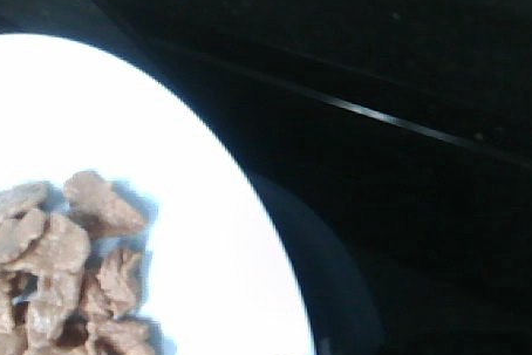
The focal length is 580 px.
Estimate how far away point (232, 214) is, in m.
0.12
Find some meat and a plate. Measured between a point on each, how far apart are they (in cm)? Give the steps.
Meat: at (100, 209), depth: about 14.5 cm
Plate: at (27, 107), depth: about 14.6 cm
Gap across the image: about 3.2 cm
Depth gap = 14.6 - 14.5 = 0.1 cm
Distance = sqrt(gap across the image^2 + depth gap^2) = sqrt(3.2^2 + 0.1^2) = 3.2 cm
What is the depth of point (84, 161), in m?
0.15
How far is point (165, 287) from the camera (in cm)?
14.0
